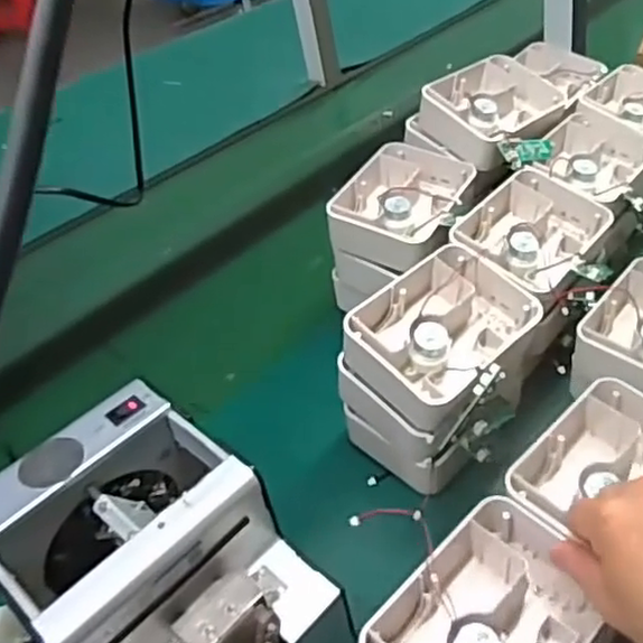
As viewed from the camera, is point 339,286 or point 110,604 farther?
point 339,286

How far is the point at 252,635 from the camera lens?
0.431 m

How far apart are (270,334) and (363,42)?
972 mm

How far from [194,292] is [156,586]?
1.468ft

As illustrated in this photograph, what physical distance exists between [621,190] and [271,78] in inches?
29.92

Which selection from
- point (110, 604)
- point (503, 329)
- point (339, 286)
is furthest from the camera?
point (339, 286)

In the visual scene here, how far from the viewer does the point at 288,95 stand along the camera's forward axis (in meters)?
1.166

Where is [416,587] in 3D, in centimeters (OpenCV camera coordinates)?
(5.8, 15.4, 44.2)

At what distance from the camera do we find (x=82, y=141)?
1.143 metres

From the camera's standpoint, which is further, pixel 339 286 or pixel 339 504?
pixel 339 286

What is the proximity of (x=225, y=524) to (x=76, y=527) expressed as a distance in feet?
0.343

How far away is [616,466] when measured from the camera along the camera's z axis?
0.467 metres

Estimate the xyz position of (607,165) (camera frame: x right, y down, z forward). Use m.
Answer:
(0.285, -0.156, 0.682)

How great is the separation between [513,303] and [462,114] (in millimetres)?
216

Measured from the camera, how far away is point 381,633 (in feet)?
1.407

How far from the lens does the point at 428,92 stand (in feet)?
2.214

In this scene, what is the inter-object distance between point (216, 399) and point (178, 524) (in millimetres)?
254

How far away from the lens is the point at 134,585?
411mm

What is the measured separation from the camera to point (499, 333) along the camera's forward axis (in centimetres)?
56.1

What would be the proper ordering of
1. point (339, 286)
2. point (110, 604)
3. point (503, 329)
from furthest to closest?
point (339, 286)
point (503, 329)
point (110, 604)

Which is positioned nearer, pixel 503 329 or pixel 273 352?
pixel 503 329

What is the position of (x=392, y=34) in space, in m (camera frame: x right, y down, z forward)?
(0.153, -0.612, 1.506)

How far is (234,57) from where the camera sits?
1.340 m
